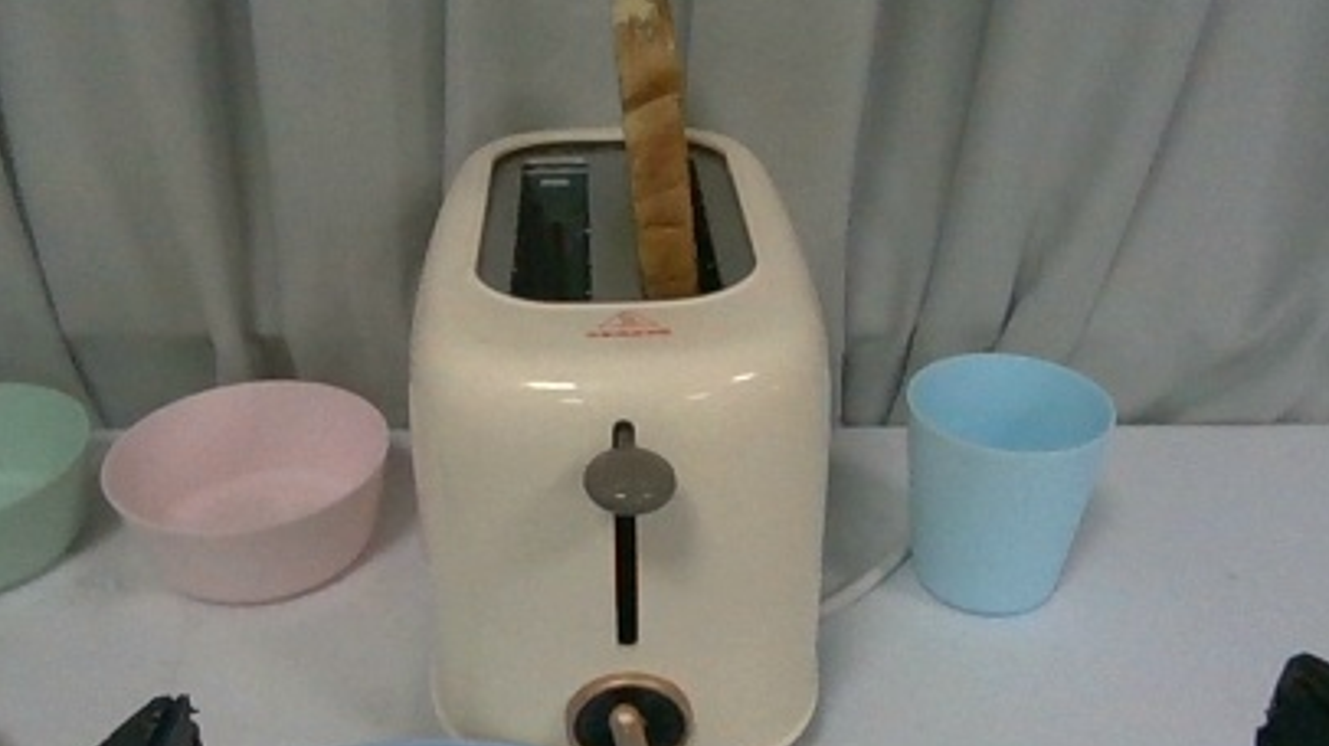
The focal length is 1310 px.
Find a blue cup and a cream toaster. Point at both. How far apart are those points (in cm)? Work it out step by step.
Blue cup: pixel (1016, 502), depth ≈ 47.5 cm
Cream toaster: pixel (623, 446), depth ≈ 35.3 cm
Difference across the image ≈ 15.0 cm
Depth difference = 47.5 - 35.3 = 12.2 cm
Total distance = √(difference across the image² + depth difference²) = √(15.0² + 12.2²) = 19.3 cm
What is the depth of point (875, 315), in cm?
58.9
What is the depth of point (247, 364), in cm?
59.9
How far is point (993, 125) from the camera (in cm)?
52.4
